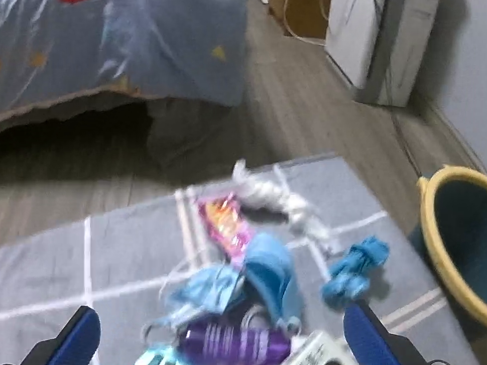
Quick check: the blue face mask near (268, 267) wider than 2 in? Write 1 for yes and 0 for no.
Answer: 0
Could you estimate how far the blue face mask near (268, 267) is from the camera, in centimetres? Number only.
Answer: 23.9
